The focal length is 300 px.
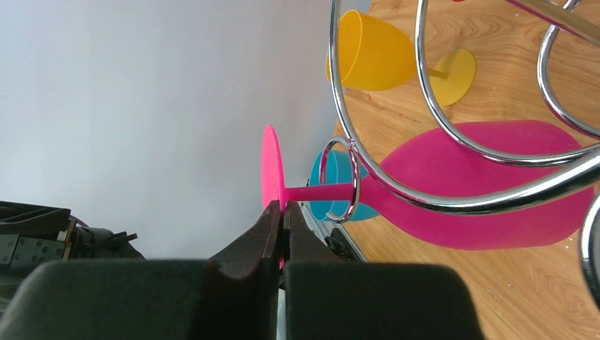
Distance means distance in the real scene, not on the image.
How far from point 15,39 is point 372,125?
66.9cm

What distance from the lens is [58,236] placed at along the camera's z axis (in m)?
0.31

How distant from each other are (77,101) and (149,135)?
0.484 feet

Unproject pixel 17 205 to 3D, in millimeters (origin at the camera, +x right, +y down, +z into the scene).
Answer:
(-278, 37, 299)

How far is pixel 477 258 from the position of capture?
13.23 inches

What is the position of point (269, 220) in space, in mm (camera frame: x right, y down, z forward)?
(-10, 20, 114)

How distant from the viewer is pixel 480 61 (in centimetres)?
36.3

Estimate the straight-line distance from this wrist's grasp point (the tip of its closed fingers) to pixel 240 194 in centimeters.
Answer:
65.9

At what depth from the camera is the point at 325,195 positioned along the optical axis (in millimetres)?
155

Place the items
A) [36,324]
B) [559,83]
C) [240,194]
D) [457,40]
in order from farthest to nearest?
[240,194]
[457,40]
[559,83]
[36,324]

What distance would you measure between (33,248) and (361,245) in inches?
18.25

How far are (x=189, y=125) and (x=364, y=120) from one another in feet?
1.27

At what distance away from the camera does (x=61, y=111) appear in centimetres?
61.1

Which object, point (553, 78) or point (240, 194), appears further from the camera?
point (240, 194)

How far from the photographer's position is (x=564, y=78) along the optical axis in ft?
0.91

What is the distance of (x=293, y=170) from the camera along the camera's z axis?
0.80 meters

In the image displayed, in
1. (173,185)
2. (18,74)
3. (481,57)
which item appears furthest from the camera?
(173,185)

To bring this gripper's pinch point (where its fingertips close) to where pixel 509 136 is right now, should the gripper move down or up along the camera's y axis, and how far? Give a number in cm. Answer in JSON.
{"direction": "up", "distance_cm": 3.6}

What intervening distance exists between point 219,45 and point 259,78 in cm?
10.8

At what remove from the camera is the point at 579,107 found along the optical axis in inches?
10.39

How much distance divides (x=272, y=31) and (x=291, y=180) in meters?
0.37

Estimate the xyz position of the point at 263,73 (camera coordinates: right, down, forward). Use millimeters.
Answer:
(-76, -214, 686)

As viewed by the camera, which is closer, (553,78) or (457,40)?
(553,78)

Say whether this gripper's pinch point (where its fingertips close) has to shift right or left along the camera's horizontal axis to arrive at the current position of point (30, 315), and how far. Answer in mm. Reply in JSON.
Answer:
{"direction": "left", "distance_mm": 21}

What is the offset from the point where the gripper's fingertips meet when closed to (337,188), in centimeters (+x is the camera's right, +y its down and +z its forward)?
(2.6, -0.9, 0.8)

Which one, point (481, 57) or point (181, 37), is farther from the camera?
point (181, 37)

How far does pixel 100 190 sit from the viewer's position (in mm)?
694
